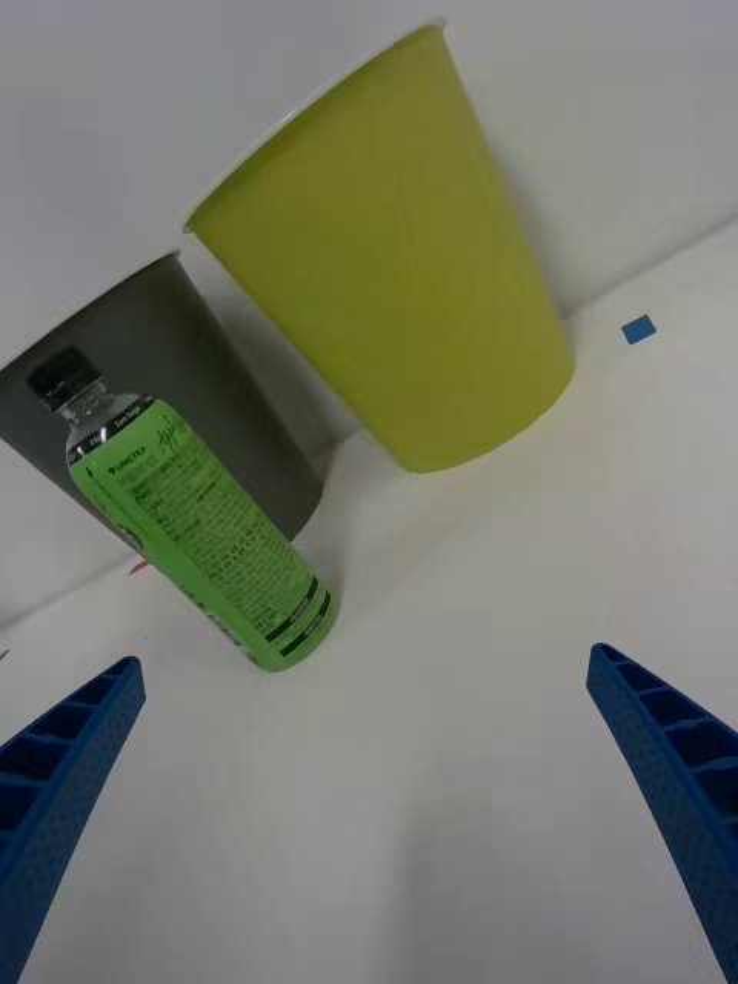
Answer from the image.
Operator: What's the camera depth reading for the gray bin located at (186, 392)?
Robot: Approx. 43.6 cm.
Operator: How far apart are the gray bin located at (186, 392) and the light green bin located at (392, 252) in real space, point to point?
Robot: Approx. 18.3 cm.
Operator: Not the length, the width: how wide is the light green bin located at (392, 252)?
Robot: Approx. 23.5 cm.
Operator: Depth estimate for the green-wrapped plastic bottle, please.
Robot: Approx. 31.1 cm.
